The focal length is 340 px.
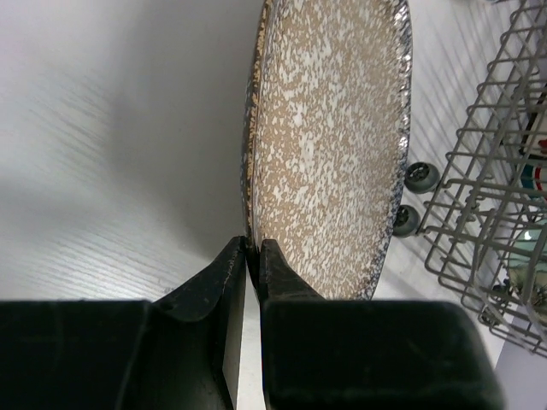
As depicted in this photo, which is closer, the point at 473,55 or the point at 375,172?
the point at 375,172

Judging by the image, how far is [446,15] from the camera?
354 millimetres

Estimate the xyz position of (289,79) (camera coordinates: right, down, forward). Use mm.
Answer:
(10, -60, 157)

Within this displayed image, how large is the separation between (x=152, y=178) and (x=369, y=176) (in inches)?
5.94

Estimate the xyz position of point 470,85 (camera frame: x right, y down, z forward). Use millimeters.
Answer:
(259, -156, 423)

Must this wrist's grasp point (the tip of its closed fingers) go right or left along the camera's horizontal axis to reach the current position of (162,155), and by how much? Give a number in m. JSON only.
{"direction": "left", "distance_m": 0.056}

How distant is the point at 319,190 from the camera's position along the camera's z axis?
19.4cm

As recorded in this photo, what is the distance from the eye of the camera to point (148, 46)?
0.179 m

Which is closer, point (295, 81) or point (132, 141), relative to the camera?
point (295, 81)

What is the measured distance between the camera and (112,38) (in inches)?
6.60

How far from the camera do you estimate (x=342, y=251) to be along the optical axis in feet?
0.748

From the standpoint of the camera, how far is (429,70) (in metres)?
0.356

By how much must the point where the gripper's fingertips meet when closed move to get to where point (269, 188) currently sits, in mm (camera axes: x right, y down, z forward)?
(7, -26, 6)

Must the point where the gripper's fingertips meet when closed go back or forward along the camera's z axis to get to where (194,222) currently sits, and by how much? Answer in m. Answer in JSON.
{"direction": "forward", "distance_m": 0.069}

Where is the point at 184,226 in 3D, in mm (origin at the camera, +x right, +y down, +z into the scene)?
(-53, 12, 214)

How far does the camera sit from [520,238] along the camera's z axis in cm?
56.0

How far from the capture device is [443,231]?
1.333 feet

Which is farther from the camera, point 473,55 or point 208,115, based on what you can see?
point 473,55

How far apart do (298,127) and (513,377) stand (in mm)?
1019

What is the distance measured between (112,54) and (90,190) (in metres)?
0.071

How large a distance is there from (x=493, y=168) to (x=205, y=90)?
47.4 centimetres

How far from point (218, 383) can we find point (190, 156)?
0.157 metres

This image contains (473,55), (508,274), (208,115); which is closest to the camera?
(208,115)

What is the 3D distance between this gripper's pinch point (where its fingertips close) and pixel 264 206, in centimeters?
1.9

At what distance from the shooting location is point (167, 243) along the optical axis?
0.688ft

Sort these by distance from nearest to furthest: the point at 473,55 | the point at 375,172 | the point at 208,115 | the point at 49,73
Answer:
the point at 49,73 < the point at 208,115 < the point at 375,172 < the point at 473,55

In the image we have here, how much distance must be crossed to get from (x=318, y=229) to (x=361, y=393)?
0.172 m
